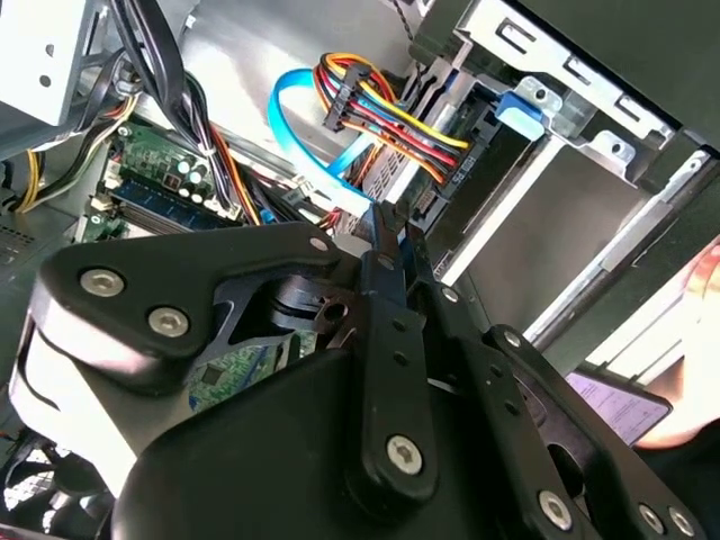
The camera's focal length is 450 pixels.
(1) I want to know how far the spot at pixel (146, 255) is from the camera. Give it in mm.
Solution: 80 millimeters.
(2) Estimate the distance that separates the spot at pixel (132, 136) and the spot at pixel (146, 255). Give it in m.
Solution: 0.255 meters.
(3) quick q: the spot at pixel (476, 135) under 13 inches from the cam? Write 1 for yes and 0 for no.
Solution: 1
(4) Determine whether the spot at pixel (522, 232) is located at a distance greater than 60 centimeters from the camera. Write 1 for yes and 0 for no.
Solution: 0
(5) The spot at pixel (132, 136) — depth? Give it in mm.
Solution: 293 millimeters.
